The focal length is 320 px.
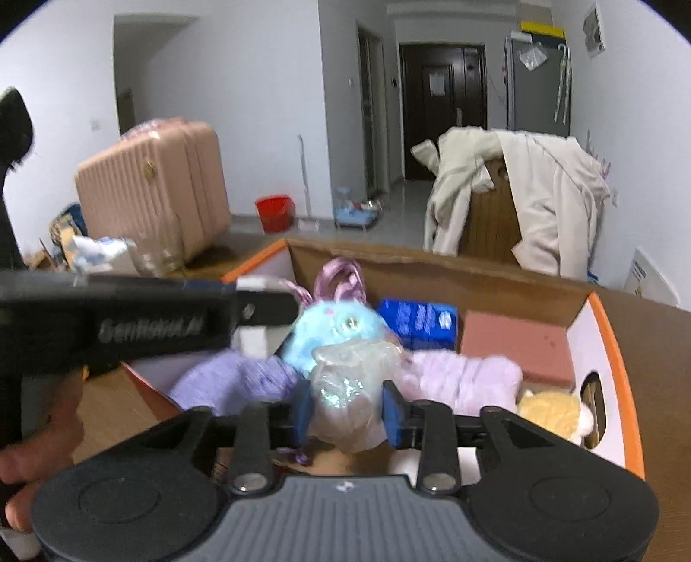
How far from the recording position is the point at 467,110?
3.446 meters

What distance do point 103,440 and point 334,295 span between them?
261mm

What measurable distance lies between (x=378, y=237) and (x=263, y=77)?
177.2 centimetres

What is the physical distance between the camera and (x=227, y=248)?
54.7 cm

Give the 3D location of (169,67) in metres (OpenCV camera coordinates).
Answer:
(-1.940, -2.689, 2.334)

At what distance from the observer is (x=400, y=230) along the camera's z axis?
2.665 metres

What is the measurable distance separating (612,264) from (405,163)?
365.9cm

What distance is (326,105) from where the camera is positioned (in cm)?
221.5

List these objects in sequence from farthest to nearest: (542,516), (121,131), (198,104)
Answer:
(121,131), (198,104), (542,516)

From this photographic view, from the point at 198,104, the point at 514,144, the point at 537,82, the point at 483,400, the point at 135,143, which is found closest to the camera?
the point at 483,400

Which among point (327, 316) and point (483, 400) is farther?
point (327, 316)

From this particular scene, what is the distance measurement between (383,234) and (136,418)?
251.8 cm

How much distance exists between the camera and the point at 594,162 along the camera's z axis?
0.621 m

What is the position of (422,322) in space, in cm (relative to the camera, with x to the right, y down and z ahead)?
(6.7, 0.9, 28.1)

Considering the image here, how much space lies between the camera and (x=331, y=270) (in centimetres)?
29.8

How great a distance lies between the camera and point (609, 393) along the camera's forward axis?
0.152 m

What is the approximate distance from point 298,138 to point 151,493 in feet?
9.308

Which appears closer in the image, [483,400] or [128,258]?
[483,400]

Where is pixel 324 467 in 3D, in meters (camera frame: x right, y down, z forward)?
(-0.014, 0.098, 0.188)

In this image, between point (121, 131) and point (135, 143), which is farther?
point (121, 131)

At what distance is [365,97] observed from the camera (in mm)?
2926

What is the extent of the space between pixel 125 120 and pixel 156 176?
4374mm

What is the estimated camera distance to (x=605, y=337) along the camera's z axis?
18.3 cm
